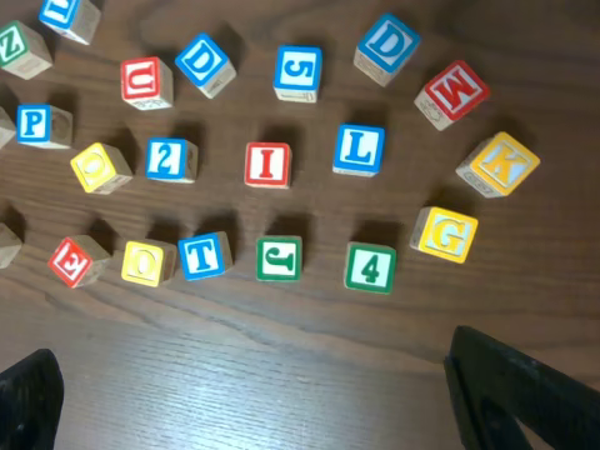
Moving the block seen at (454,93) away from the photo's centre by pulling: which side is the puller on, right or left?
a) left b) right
b
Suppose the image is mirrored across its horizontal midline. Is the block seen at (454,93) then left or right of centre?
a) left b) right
b
